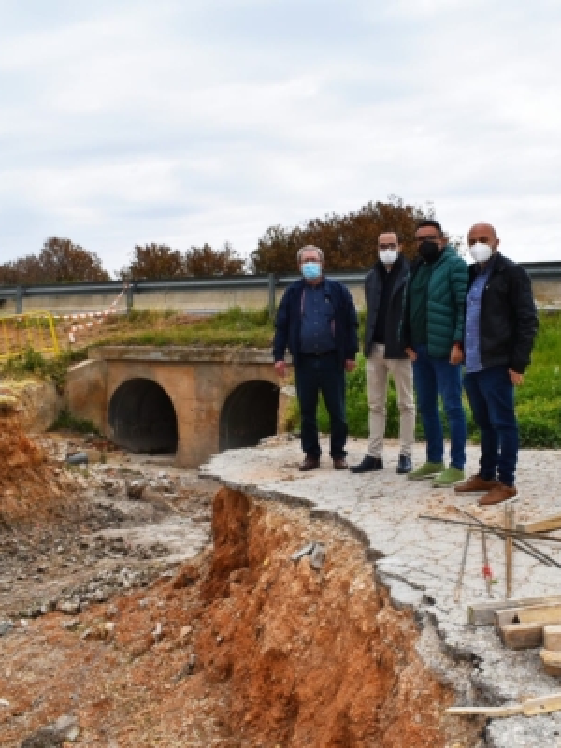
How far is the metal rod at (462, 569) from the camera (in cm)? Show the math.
Edge pixels: (469, 527), (456, 602)
Physical size ≈ 41.0 cm
Size in pixels = √((469 - 456)² + (602 - 527)²) = 76 px
Focal length ≈ 960 px
Distance = focal length · physical size / size in pixels = 960 · 41.0 / 76 = 517.9 cm
